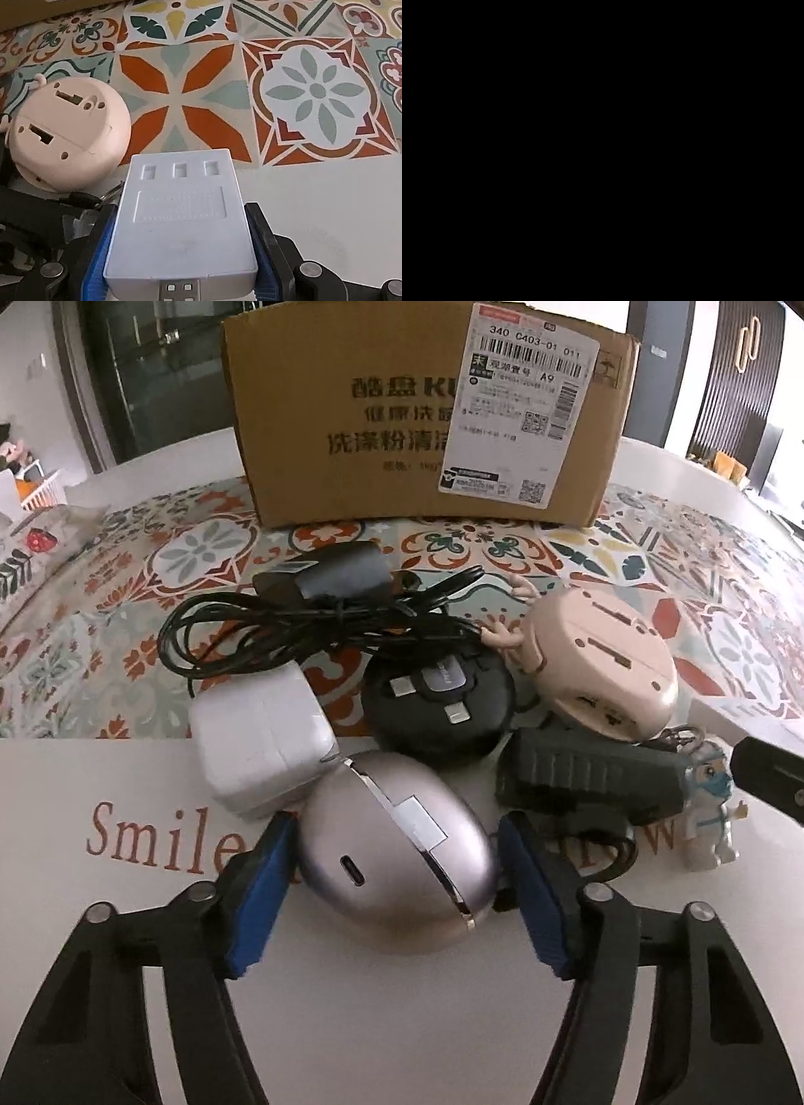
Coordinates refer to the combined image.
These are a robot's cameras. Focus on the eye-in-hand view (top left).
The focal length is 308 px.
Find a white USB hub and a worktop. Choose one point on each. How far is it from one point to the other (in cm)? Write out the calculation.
White USB hub: pixel (179, 228), depth ~ 10.0 cm
Worktop: pixel (400, 238), depth ~ 12.9 cm
Offset in the image plane ~ 12.3 cm
Depth offset = 12.9 - 10.0 = 2.9 cm
Total distance = sqrt(offset in the image plane**2 + depth offset**2) = sqrt(12.3**2 + 2.9**2) = 12.6 cm
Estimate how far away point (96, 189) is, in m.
0.168
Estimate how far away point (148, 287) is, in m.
0.083
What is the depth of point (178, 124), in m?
0.184
